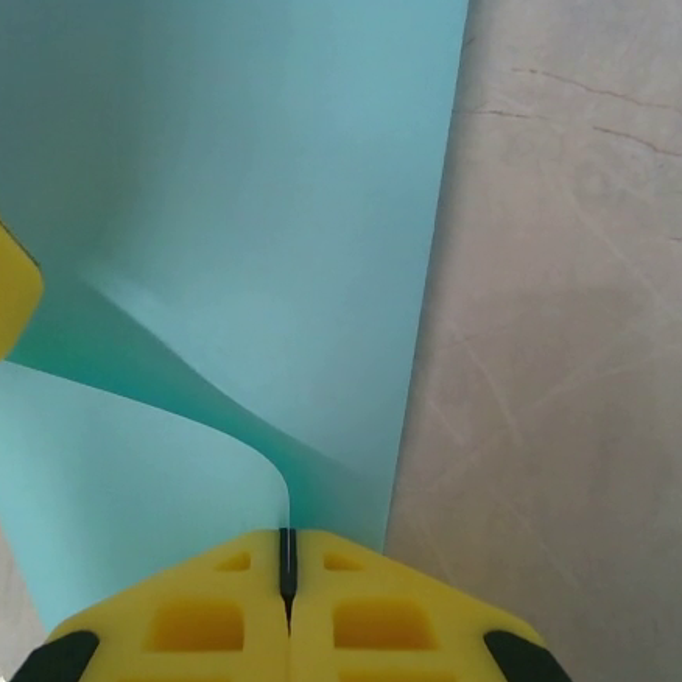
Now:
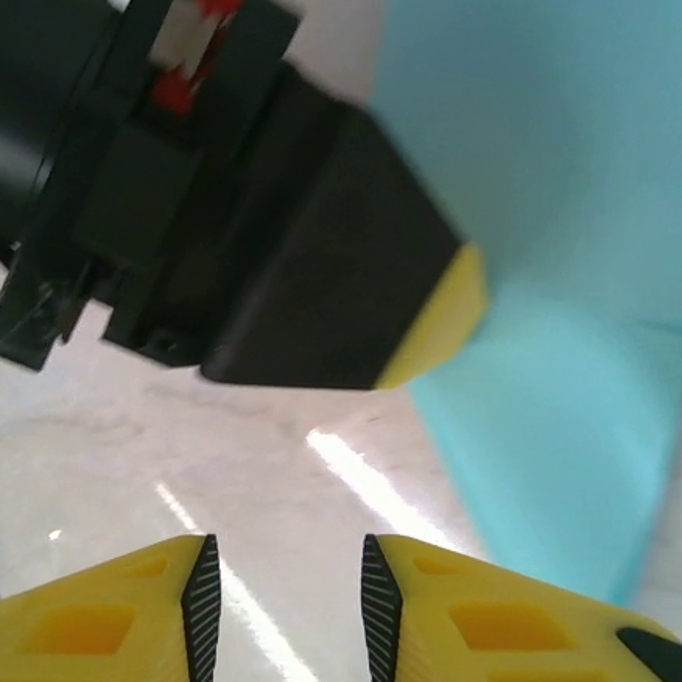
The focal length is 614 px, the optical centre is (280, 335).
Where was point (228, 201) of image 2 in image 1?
out of view
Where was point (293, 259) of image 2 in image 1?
out of view
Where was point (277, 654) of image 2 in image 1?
out of view
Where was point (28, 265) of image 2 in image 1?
moved
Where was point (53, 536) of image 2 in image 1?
out of view
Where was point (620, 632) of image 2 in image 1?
on the gripper
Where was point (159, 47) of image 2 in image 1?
out of view
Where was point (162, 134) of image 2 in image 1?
out of view
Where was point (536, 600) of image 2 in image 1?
on the gripper
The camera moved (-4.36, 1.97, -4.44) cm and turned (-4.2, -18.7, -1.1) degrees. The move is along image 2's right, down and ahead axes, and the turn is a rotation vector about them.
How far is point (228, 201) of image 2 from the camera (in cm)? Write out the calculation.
Match in image 1: out of view, so can't triangulate
Depth ≈ 11.3 cm
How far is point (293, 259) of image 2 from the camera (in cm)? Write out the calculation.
Match in image 1: out of view, so can't triangulate
Depth ≈ 11.3 cm
